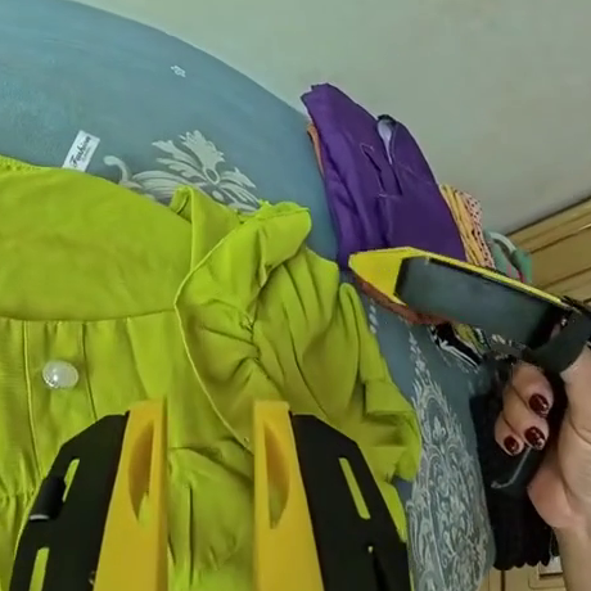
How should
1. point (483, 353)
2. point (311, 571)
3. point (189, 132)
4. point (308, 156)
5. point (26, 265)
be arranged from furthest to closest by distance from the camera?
point (483, 353), point (308, 156), point (189, 132), point (26, 265), point (311, 571)

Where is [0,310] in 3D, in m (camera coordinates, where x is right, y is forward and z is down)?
(-0.183, 0.182, -0.004)

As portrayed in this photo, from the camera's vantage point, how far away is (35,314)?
199 millimetres

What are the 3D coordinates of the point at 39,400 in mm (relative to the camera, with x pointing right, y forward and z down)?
(-151, 172, 54)

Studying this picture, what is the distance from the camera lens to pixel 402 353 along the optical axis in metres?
0.624

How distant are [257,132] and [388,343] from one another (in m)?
0.402

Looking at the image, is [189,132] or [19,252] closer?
[19,252]

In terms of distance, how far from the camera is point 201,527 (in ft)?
0.667

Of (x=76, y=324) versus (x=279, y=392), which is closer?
(x=76, y=324)

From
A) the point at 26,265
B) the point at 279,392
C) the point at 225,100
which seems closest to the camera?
the point at 26,265

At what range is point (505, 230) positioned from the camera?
1524mm

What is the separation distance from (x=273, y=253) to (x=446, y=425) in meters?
0.516

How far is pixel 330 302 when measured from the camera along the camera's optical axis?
1.427ft

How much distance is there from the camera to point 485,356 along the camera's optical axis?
1.183 metres

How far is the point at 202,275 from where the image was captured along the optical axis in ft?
1.070

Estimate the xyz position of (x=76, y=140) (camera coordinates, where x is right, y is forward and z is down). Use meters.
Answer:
(-0.198, 0.309, -0.168)

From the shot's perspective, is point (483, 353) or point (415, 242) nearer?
point (415, 242)

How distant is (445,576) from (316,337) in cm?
46.6

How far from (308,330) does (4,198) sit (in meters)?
0.305

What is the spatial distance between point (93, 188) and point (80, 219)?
29mm

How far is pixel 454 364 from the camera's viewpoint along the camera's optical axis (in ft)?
2.869

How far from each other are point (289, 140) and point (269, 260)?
39.1cm

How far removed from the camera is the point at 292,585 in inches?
2.18
